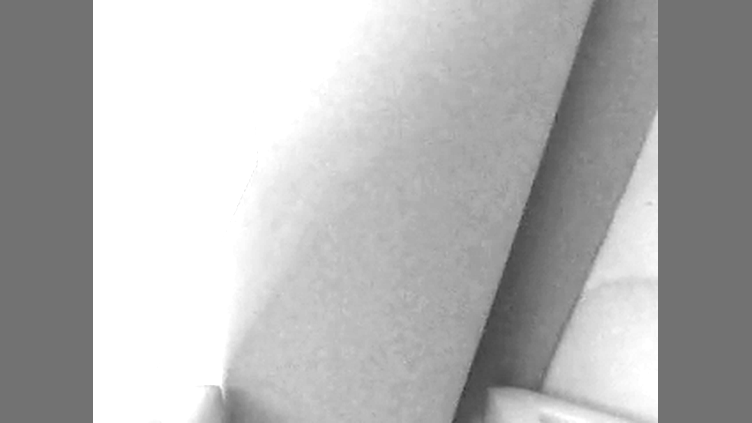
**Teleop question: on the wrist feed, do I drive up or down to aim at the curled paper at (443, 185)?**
Up.

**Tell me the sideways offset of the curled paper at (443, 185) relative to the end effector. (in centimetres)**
Right: 0.9 cm.

